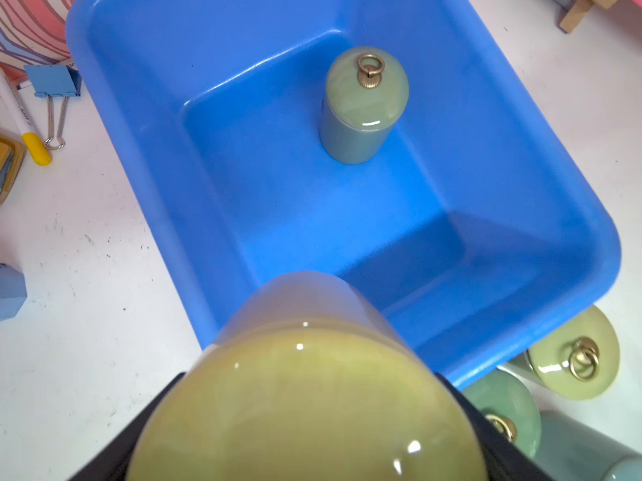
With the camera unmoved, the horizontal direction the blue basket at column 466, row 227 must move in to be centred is left.
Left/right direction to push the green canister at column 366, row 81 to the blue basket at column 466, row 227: right.
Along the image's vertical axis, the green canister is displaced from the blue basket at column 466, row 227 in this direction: up.
